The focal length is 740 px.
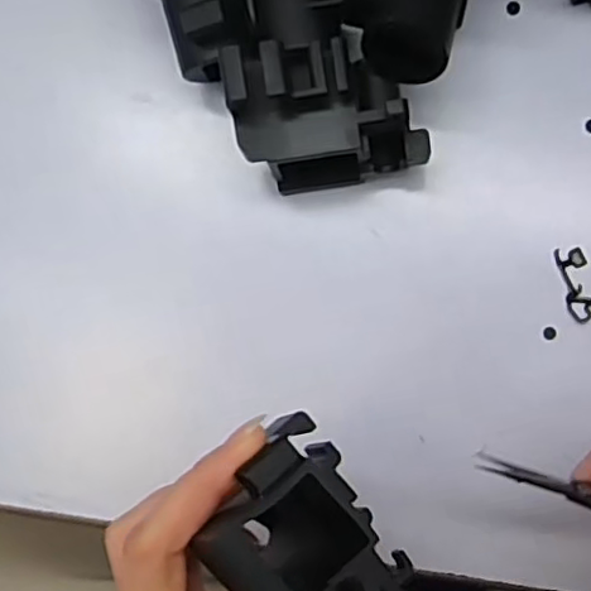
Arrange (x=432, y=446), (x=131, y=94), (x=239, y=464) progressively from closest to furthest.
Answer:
(x=239, y=464), (x=432, y=446), (x=131, y=94)

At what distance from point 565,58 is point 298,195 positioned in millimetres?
118

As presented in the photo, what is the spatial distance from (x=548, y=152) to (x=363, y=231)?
8.0 centimetres

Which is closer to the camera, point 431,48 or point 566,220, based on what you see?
point 431,48

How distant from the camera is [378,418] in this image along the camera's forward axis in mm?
293

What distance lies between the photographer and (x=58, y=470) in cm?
30.9

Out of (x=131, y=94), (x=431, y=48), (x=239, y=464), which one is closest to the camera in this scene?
(x=239, y=464)

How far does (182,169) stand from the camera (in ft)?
1.029

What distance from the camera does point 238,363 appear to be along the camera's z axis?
306 millimetres

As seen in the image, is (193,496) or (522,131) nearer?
(193,496)

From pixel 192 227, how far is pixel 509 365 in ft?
0.453

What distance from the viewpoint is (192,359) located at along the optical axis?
31.0 centimetres

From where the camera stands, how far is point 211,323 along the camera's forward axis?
310 millimetres

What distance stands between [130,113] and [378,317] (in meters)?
0.126

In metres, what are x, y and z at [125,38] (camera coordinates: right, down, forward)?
(-0.064, -0.098, 0.317)

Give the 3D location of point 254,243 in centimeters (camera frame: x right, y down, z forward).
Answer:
(-1.6, -2.0, 30.8)

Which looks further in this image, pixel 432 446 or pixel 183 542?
pixel 432 446

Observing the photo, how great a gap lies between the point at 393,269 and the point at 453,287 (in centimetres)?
2.5

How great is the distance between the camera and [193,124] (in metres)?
0.312

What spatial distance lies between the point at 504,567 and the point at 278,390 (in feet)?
0.378

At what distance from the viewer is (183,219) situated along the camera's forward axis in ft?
1.028

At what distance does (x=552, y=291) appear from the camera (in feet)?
0.938

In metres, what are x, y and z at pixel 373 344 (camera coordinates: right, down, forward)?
(0.031, 0.020, 0.297)
